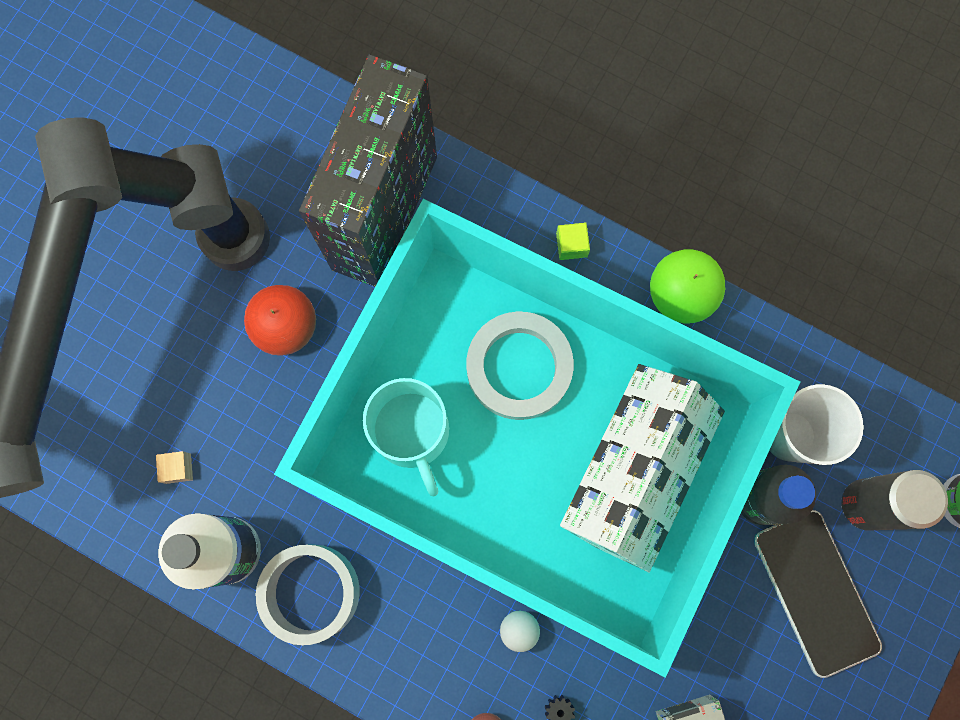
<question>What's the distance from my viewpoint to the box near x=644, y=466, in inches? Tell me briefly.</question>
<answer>Depth: 37.6 inches.</answer>
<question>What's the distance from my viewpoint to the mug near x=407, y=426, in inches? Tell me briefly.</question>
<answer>Depth: 41.5 inches.</answer>
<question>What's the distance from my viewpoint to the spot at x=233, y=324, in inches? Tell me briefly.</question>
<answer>Depth: 42.6 inches.</answer>
